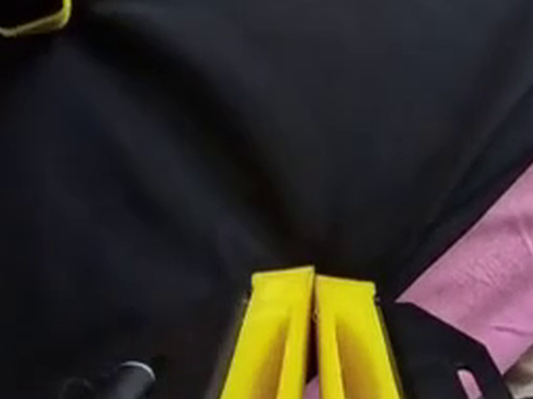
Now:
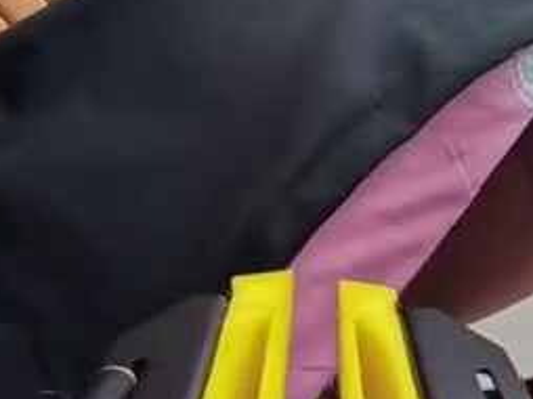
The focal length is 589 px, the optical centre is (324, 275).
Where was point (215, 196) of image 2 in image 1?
[417, 99]
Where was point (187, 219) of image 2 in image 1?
[380, 123]
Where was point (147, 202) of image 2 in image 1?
[332, 97]
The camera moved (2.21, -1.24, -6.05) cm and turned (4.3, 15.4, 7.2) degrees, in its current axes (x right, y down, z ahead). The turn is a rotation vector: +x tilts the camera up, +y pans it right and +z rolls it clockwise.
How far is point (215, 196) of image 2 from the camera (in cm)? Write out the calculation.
Match in image 1: (417, 99)
Lens distortion: too large to triangulate
Depth by eye ≈ 28.7 cm
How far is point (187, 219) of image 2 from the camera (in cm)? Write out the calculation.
Match in image 1: (380, 123)
Lens distortion: small
Without the rotation = (380, 123) rotated by (-4.3, -15.4, -7.2) degrees = (204, 172)
Shift in y = 172 - 219 = -47 px
Pixels from centre = 172 - 275 = -103 px
Depth = (focal length · move down - pixels from centre · move ahead) / shift = (589 · (-1.24) - (-103) · (-6.05)) / (-47) = (-730.36 - 623.15) / (-47) = -1353.51 / (-47) = 28.8 cm
